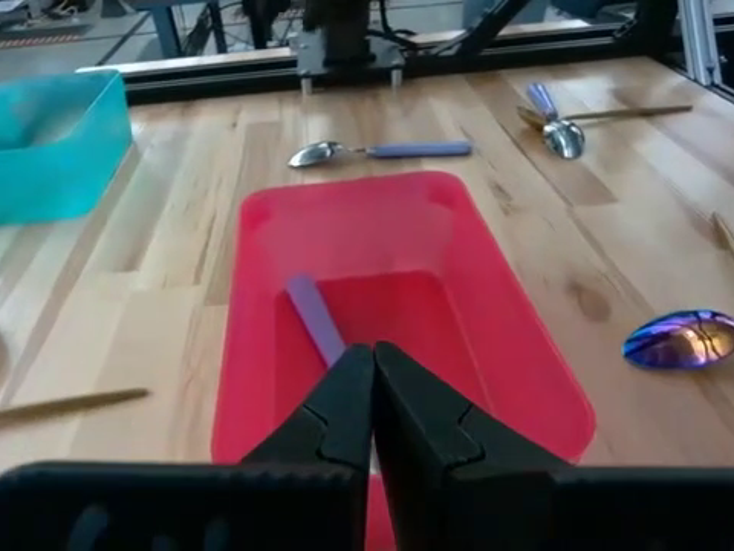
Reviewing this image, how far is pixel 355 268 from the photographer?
323 mm

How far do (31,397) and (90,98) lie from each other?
39.0 centimetres

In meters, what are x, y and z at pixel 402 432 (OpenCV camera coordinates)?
(0.005, 0.024, 0.077)

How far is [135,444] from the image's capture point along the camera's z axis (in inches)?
9.30

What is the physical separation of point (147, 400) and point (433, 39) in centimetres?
57.4

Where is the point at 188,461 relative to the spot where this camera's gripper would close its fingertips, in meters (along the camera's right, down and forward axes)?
(-0.087, 0.068, 0.119)

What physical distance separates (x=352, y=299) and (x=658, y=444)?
0.172 m

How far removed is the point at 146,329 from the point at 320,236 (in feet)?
0.403

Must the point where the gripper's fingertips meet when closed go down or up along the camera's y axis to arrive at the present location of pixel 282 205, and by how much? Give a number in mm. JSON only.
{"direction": "up", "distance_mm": 62}

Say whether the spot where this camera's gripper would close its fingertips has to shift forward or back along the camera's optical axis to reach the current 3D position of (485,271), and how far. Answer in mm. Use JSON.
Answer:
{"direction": "forward", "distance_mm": 144}

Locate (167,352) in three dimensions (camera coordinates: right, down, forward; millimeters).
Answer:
(-117, 45, 282)

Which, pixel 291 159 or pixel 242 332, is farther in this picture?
pixel 291 159

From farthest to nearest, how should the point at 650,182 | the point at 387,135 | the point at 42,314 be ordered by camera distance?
the point at 387,135, the point at 650,182, the point at 42,314

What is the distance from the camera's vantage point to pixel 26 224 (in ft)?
1.294

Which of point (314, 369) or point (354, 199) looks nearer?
point (314, 369)

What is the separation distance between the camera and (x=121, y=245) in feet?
1.202

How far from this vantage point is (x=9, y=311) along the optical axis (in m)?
0.313

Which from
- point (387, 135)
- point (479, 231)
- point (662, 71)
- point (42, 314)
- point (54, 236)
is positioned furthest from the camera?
point (662, 71)

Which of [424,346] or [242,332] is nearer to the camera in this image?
[242,332]

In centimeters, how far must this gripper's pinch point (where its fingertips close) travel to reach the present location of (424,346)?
17.3

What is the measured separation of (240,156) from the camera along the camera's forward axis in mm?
472

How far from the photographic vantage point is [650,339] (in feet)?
0.866

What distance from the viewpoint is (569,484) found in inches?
1.46

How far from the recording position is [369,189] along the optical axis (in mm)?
297

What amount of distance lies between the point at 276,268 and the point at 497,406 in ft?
0.501

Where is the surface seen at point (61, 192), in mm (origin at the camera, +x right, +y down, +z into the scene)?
(-249, -68, 386)

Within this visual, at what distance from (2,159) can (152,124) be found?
0.203m
